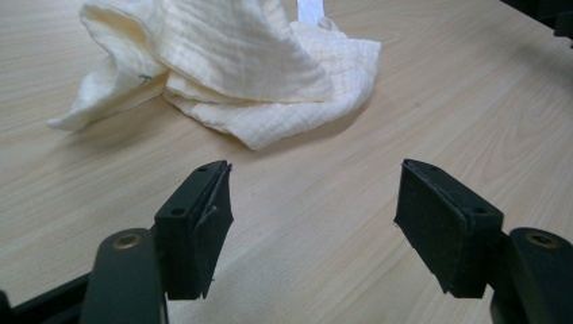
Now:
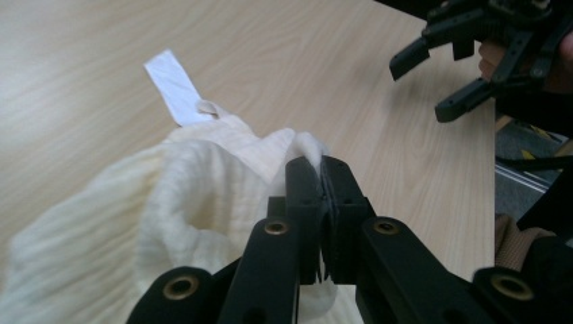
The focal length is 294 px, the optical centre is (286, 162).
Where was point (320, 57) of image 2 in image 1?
[457, 31]
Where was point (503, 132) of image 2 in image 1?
out of view
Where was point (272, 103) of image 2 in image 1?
[411, 47]
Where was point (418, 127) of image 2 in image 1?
[540, 102]
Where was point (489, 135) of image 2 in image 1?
out of view
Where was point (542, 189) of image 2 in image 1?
out of view
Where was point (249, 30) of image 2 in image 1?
out of view
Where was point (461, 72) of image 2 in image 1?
out of view
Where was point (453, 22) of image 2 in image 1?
out of view
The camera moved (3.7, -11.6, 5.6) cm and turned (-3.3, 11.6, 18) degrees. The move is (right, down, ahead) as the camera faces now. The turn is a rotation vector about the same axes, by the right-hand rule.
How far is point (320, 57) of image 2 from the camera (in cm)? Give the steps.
In image 1: (457, 31)
Lens distortion: small
With the camera's turn undone = (457, 31) rotated by (3.3, -11.6, -18) degrees = (342, -15)
Shift in y = -15 - 57 = -72 px
Pixels from centre = -15 - 162 = -177 px
Depth = (focal length · move down - pixels from centre · move ahead) / shift = (294 · (-11.6) - (-177) · 5.6) / (-72) = (-3410.4 - (-991.2)) / (-72) = -2419.2 / (-72) = 33.6 cm
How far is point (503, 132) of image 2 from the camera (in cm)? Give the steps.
In image 1: out of view, so can't triangulate
Estimated depth ≈ 149.4 cm
